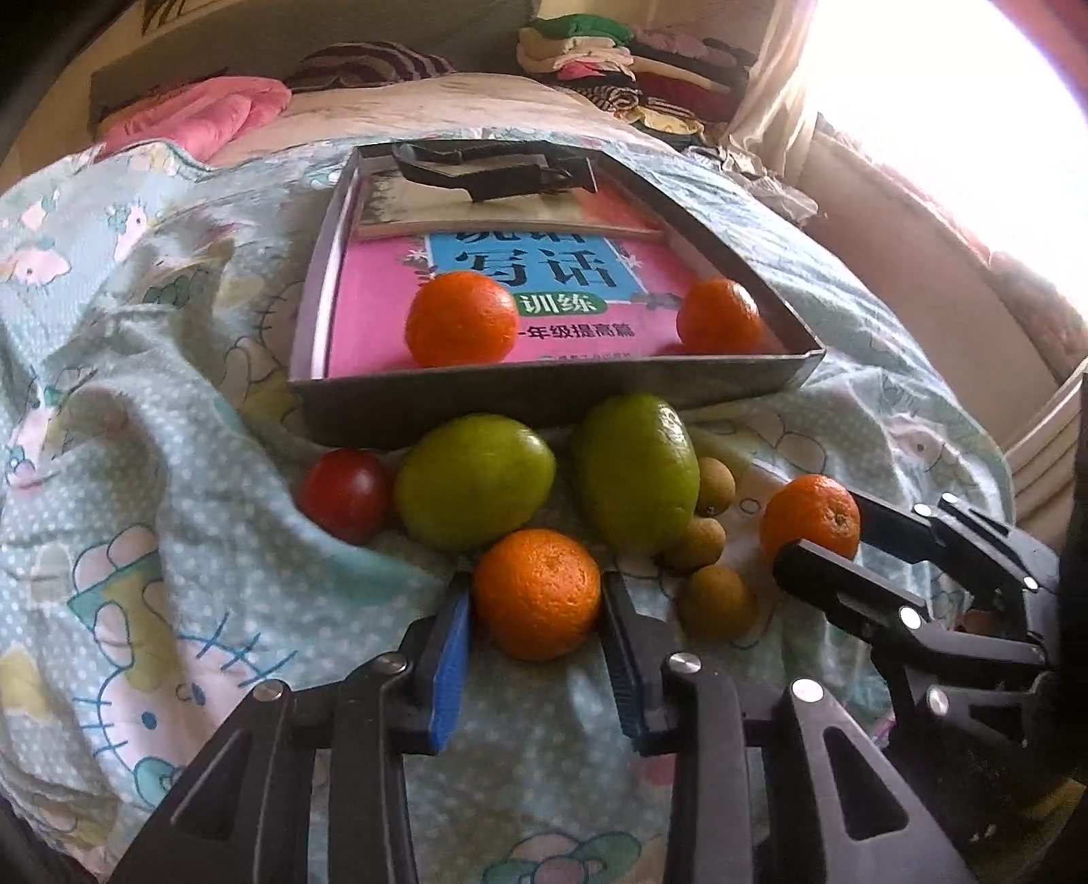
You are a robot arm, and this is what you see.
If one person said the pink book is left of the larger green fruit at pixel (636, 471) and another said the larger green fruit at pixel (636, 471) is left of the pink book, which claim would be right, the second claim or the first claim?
the first claim
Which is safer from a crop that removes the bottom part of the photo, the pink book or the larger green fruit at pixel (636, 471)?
the pink book
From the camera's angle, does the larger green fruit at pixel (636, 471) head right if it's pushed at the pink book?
no
